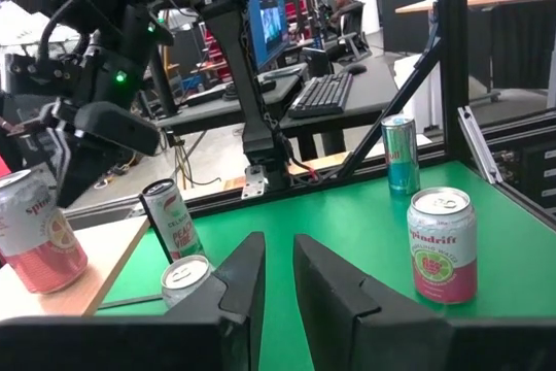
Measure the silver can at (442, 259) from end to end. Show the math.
Physical size ≈ 12.9 cm
Opposite edges: (441, 187), (443, 303)
Size in the image = √((443 - 441)² + (303 - 187)²) = 116 px
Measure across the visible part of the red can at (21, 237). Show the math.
Physical size ≈ 6.8 cm
Opposite edges: (0, 250), (61, 214)
Size in the image = √((61 - 0)² + (250 - 214)²) = 71 px
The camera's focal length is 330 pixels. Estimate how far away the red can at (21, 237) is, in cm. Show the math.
Distance from the camera = focal length · physical size / size in the image = 330 · 6.8 / 71 = 31.6 cm
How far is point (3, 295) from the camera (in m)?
0.38
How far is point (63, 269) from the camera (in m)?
0.35
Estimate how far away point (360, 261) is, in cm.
47.9
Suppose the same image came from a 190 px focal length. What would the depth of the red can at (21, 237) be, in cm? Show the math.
Distance from the camera = focal length · physical size / size in the image = 190 · 6.8 / 71 = 18.2 cm
